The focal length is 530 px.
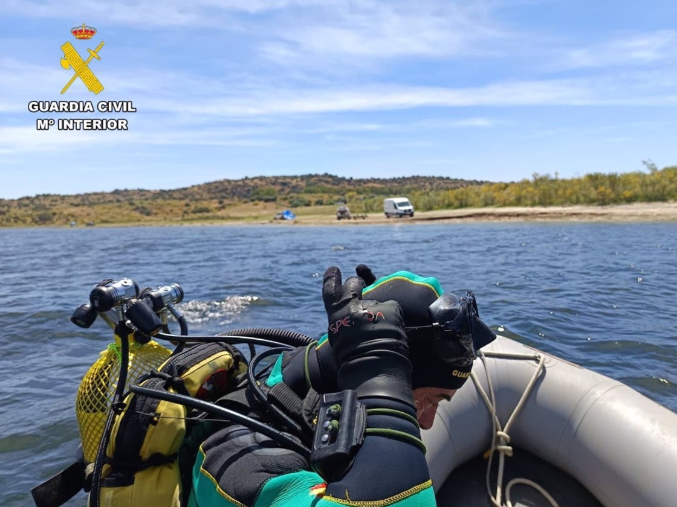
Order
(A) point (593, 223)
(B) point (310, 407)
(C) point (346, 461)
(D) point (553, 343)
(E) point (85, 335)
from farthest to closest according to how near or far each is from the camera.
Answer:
(A) point (593, 223)
(E) point (85, 335)
(D) point (553, 343)
(B) point (310, 407)
(C) point (346, 461)

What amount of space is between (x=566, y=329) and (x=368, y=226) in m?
27.4

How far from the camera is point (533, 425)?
134 inches

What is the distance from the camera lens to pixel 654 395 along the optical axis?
486 cm

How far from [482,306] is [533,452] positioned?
5705mm

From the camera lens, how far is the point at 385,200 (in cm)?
3884

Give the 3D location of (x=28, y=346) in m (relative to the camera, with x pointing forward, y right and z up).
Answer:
(7.83, -4.57, -1.38)

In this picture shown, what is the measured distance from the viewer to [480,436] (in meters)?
3.47

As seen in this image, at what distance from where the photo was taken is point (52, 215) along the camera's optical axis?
6384cm

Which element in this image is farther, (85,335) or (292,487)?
(85,335)

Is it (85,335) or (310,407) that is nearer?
(310,407)

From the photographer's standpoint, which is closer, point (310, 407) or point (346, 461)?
point (346, 461)

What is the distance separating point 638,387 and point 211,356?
470cm

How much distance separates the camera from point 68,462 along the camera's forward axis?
14.3 feet

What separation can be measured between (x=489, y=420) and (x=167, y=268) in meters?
14.4

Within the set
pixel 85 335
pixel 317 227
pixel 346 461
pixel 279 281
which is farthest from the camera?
pixel 317 227

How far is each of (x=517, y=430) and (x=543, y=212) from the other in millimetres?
28400

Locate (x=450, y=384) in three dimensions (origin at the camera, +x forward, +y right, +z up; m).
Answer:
(1.49, 0.32, -0.37)

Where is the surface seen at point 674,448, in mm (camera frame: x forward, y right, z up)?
(2586, 1660, -962)

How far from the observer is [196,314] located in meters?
9.59

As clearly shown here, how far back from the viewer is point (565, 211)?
94.9ft

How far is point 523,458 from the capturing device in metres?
3.54

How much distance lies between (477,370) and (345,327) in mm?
2540
